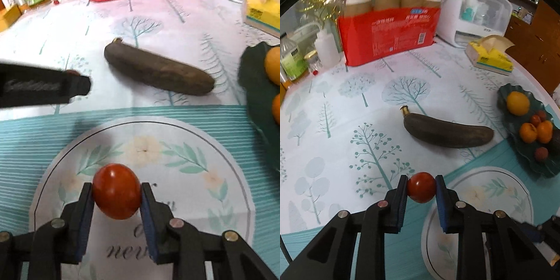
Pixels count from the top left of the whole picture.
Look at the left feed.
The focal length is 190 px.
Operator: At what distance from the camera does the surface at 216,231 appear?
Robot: about 12.8 centimetres
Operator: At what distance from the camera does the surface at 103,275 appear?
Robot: about 11.6 centimetres
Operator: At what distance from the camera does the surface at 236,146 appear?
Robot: about 16.1 centimetres
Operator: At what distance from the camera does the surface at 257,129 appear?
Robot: about 13.7 centimetres
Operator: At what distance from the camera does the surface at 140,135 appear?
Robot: about 17.1 centimetres
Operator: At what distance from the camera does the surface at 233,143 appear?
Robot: about 16.2 centimetres
